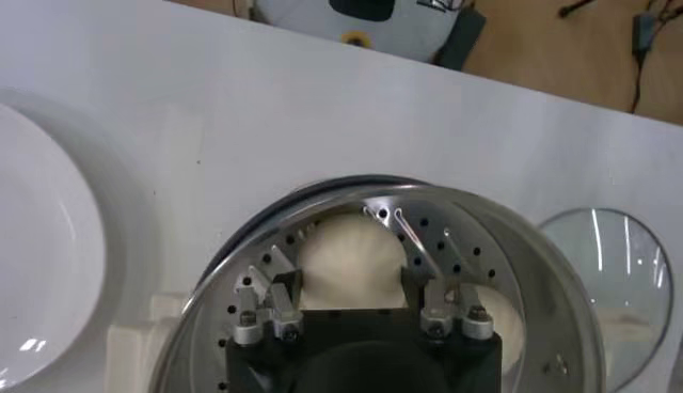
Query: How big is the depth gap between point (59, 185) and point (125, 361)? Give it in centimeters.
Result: About 14 centimeters.
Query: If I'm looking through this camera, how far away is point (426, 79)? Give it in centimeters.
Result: That's 41 centimeters.
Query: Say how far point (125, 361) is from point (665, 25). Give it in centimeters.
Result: I get 183 centimeters.
